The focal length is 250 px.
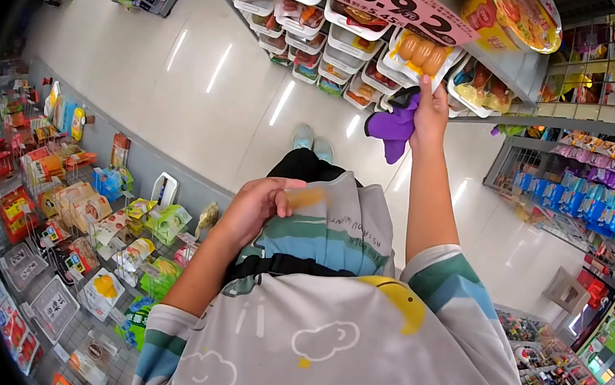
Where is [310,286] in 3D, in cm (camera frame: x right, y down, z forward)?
(0.0, 10.8, 27.6)

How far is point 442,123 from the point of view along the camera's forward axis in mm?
368

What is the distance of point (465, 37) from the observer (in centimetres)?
25.1

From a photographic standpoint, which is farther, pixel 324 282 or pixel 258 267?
pixel 258 267

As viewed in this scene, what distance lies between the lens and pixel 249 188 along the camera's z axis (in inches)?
14.82

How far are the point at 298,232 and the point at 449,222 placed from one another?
0.794ft

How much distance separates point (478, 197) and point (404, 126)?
144.0 cm

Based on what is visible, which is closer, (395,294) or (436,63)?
(395,294)

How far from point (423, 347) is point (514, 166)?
5.096 feet

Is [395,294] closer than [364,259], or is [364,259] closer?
[395,294]

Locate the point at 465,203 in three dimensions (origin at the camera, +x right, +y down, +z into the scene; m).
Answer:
(1.124, 0.082, 1.547)

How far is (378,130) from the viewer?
43.7cm

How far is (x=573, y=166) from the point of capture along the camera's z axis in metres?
0.68

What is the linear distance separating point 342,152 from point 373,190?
0.87 metres

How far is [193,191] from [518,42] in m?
1.47

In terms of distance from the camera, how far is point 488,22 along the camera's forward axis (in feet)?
0.69

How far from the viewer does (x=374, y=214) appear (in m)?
0.45

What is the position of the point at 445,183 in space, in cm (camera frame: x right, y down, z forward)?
(22.6, -1.5, 37.2)

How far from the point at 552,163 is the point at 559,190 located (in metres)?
0.34

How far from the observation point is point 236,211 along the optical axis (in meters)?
0.36

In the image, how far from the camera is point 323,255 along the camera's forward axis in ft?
1.11
